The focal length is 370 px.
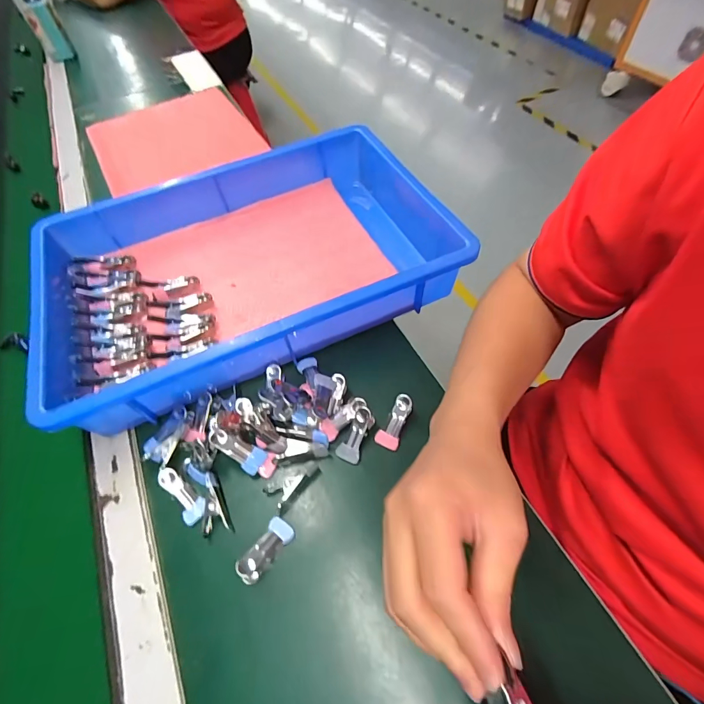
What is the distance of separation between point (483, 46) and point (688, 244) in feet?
8.398

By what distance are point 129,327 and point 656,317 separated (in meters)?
0.468

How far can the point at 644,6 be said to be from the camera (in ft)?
4.880

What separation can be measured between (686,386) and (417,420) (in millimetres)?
211

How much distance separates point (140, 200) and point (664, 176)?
1.702 ft

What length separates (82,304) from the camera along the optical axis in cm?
42.8

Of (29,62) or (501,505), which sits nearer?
(501,505)

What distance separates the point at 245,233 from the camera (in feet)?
1.671

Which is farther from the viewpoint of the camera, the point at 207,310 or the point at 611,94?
the point at 611,94

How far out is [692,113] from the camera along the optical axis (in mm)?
193

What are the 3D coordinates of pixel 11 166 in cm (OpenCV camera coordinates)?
(-60.0, -32.7, 65.9)

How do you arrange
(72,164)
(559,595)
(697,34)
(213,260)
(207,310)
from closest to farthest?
(559,595) → (207,310) → (213,260) → (72,164) → (697,34)

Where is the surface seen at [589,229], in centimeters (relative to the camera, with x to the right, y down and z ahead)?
(16.4, -8.5, 25.9)

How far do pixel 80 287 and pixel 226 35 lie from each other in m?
1.350

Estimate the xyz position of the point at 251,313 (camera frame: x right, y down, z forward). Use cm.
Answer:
(-11.7, -4.4, 43.6)

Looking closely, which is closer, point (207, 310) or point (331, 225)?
point (207, 310)

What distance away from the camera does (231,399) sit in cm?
37.1

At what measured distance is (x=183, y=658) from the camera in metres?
0.280

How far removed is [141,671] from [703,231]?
18.04 inches

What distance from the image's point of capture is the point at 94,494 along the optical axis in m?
0.347

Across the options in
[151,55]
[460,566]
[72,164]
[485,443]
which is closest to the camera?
[460,566]

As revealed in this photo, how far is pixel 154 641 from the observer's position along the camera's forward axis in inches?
11.12

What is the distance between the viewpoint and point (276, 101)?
1602 millimetres
